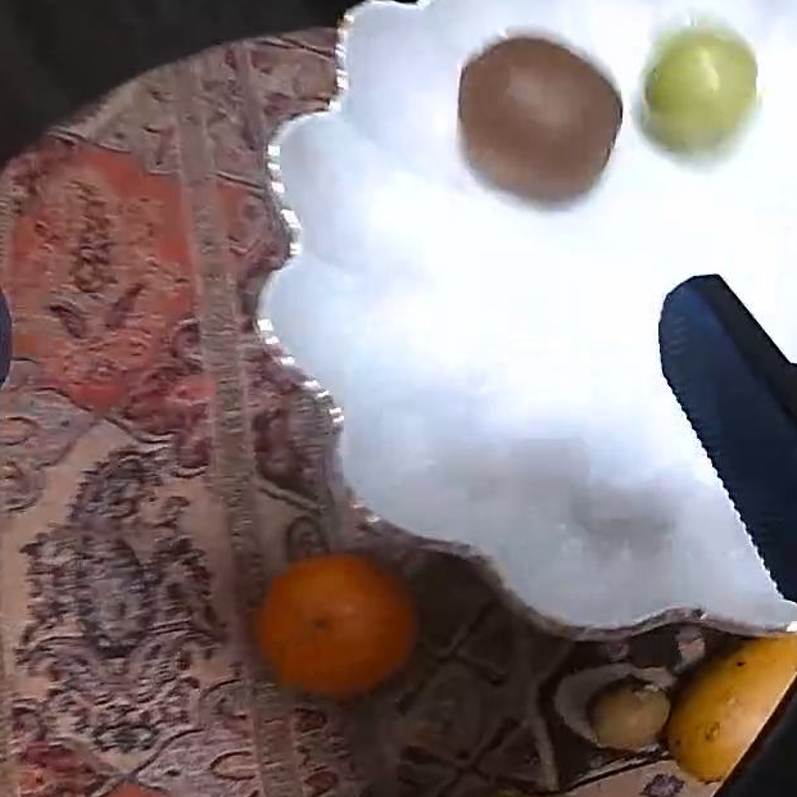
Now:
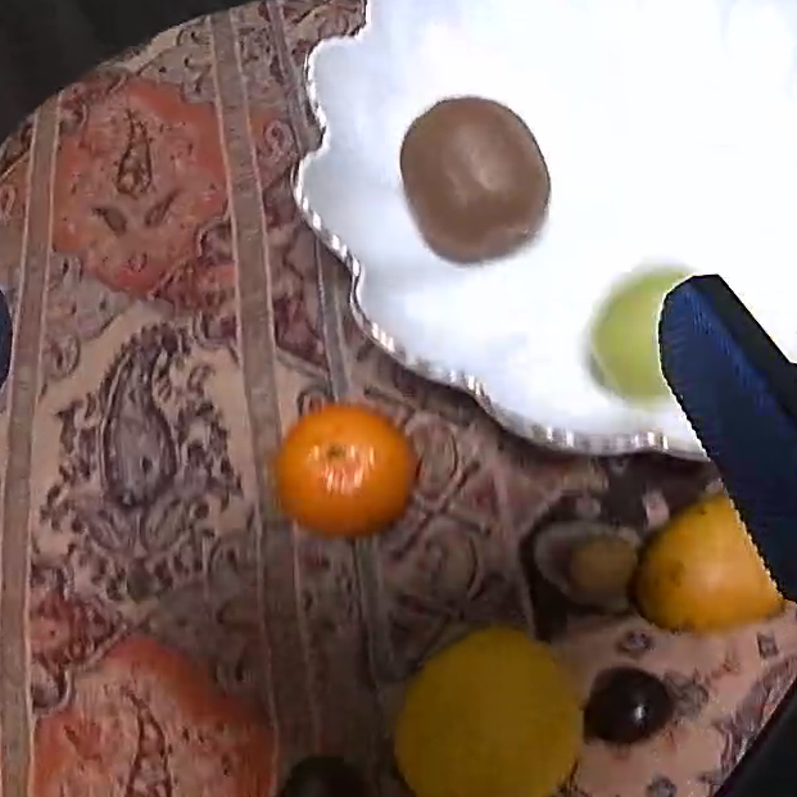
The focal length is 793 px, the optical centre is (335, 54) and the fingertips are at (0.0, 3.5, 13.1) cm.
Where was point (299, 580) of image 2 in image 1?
[294, 734]
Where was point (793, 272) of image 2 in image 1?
out of view
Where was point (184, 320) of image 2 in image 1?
[153, 443]
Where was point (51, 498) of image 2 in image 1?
[26, 640]
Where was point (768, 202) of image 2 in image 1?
out of view
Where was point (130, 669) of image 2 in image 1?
out of view
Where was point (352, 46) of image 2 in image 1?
[323, 120]
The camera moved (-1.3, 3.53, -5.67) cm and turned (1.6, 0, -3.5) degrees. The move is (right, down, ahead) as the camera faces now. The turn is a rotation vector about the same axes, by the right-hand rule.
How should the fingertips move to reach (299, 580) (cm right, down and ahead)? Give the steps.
Same point in image 1: (294, 734)
Lens distortion: too large to triangulate
Depth by eye ≈ 23.3 cm
Right of the camera ≈ -1.3 cm
Down from the camera ≈ 18.4 cm
Offset = (right, down, depth) - fingertips = (-1.3, 18.4, 23.3) - (0.0, 3.5, 13.1) = (-1.3, 14.9, 10.2) cm
Between the fingers? no
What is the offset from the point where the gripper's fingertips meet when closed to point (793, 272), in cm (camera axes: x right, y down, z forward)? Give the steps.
Same point in image 1: out of view, so can't triangulate
Depth by eye ≈ 28.0 cm
Right of the camera ≈ 19.0 cm
Down from the camera ≈ 9.0 cm
Offset = (right, down, depth) - fingertips = (19.0, 9.0, 28.0) - (0.0, 3.5, 13.1) = (19.0, 5.5, 14.9) cm
Between the fingers? no
